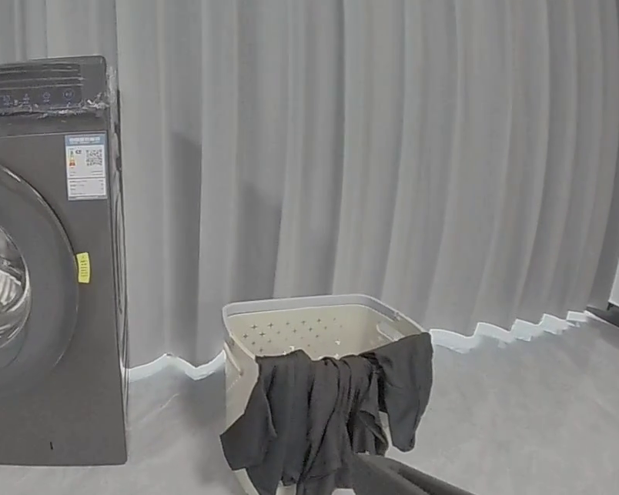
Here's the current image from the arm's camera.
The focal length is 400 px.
### what is distance of pixel (x=218, y=148) to the camera
Tell me briefly.
The camera is 1.08 metres from pixel (x=218, y=148).

### How far is pixel (x=476, y=481) from where the picture was taken? Tell me briefly.
0.90 metres from the camera.

### camera to pixel (x=323, y=80) distance pls
Tell me briefly.
It's 1.16 metres away.

### pixel (x=421, y=71) further than 2 metres from cam
no

### What's the distance to pixel (x=148, y=177) from the camera position? Tell me briefly.
About 1.04 metres from the camera.

### Say the depth of pixel (x=403, y=269). Tell me briefly.
The depth is 1.42 metres.

### Tell me if pixel (x=151, y=115) is nearer to the camera than 2 metres.
yes

